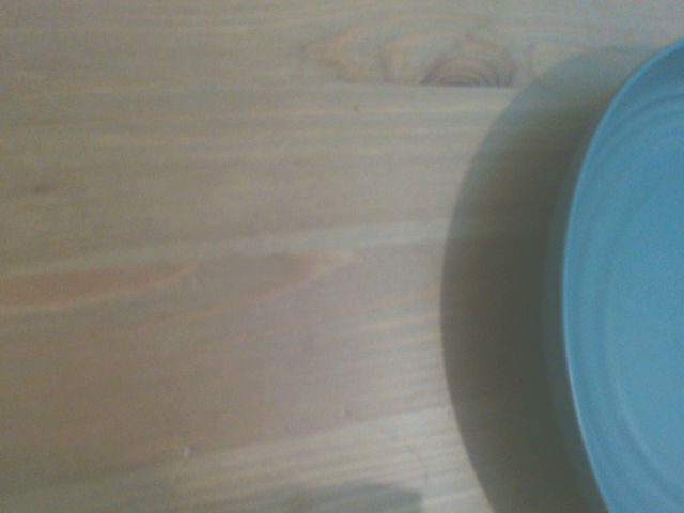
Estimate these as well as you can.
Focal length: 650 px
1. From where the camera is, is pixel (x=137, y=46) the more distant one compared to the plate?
no
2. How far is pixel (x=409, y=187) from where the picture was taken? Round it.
around 19cm
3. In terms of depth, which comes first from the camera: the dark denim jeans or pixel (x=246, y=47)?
no dark denim jeans in this image
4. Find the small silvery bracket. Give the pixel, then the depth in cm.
can't see any small silvery bracket
